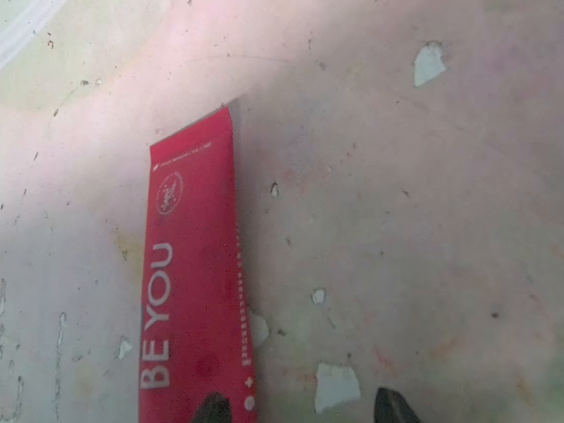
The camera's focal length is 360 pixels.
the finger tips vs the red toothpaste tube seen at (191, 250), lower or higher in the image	Lower
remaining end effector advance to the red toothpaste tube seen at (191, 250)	0.037 m
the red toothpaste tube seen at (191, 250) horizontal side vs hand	Left
